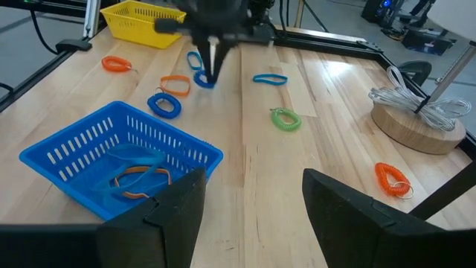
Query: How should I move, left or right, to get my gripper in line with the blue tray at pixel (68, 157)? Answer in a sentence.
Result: Relative to the end effector, the blue tray at pixel (68, 157) falls on the left.
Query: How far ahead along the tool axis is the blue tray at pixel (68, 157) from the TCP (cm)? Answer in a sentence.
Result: For the fingertips to be even with the blue tray at pixel (68, 157), the arm must advance 13.2cm.
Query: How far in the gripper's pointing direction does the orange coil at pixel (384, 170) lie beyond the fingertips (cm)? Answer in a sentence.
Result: To be level with the orange coil at pixel (384, 170), the gripper must still advance 20.6cm.
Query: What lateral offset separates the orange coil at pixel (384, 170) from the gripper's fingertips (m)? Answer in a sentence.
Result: With respect to the gripper tips, the lateral displacement of the orange coil at pixel (384, 170) is 0.199m right.
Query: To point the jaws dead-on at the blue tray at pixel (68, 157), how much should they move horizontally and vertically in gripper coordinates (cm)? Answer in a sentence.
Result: The sideways and vertical offset from the gripper's axis to the blue tray at pixel (68, 157) is 18.8cm left and 5.5cm down.
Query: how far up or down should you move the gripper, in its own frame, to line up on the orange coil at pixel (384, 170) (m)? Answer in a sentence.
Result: The gripper's vertical error to the orange coil at pixel (384, 170), expressed in its own frame, is 0.111m down.
